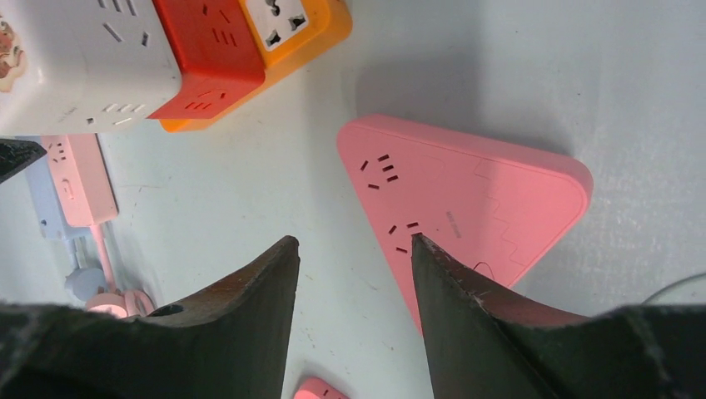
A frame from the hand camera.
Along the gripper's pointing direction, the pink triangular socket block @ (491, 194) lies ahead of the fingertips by 3 cm.
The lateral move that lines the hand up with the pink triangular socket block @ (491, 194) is 7 cm right.
